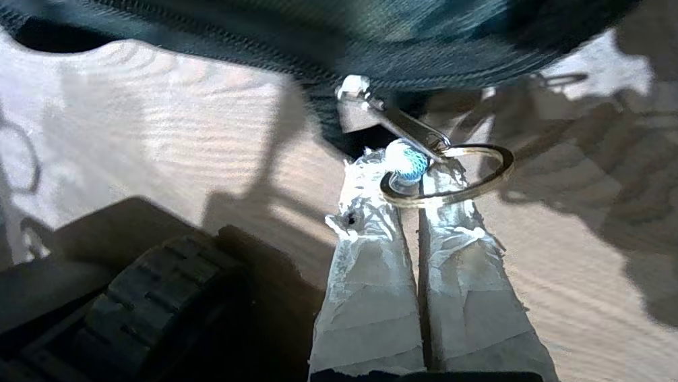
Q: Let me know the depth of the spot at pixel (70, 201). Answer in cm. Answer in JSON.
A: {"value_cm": 49.4}
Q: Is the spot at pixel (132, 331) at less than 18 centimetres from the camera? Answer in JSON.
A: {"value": false}
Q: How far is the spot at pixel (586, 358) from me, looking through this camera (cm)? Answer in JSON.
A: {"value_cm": 28.3}
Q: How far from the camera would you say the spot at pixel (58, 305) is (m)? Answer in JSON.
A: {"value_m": 0.366}
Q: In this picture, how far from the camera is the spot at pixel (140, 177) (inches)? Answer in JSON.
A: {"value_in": 16.4}
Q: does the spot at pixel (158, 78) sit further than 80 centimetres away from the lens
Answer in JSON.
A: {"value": false}
